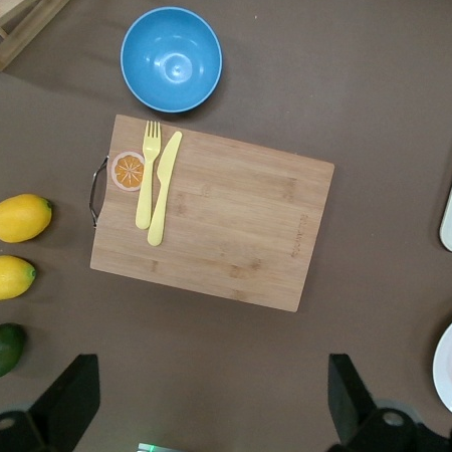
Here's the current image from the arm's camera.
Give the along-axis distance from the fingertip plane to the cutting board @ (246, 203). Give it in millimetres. 425
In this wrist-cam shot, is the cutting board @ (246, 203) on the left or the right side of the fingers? right
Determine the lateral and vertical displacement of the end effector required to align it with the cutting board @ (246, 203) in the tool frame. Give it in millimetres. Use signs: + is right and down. 20, -43
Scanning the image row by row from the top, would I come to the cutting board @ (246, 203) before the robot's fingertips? yes
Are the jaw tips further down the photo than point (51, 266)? yes
